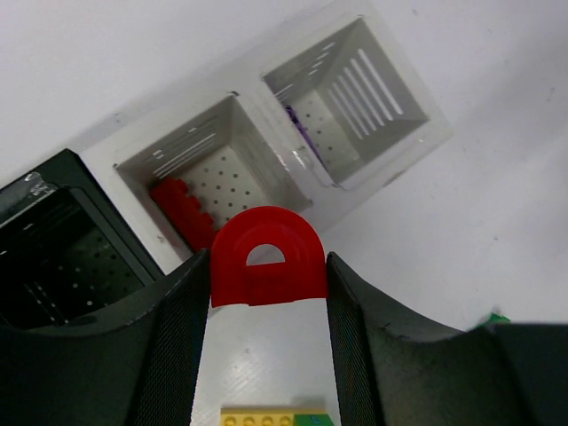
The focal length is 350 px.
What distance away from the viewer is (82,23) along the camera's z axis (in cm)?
30.0

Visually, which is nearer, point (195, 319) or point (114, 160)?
point (195, 319)

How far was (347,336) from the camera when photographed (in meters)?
0.098

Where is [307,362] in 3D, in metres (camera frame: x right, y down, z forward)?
(0.023, 0.136, 0.319)

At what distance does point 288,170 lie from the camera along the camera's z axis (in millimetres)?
192

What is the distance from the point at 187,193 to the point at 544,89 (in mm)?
406

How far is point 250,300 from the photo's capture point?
13.7cm

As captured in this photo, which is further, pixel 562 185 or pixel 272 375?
pixel 562 185

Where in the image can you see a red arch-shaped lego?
[266,257]

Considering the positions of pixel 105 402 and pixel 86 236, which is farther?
pixel 86 236

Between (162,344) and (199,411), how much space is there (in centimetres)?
25.5

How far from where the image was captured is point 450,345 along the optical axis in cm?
4.2

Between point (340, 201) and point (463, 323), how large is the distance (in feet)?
0.808

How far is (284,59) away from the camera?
0.195m

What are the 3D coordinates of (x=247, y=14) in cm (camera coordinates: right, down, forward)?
(-3.4, -19.1, 32.8)

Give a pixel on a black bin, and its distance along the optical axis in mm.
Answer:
(53, 266), 262 mm

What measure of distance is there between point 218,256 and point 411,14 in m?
0.355

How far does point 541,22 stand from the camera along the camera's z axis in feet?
1.284

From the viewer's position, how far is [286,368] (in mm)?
315
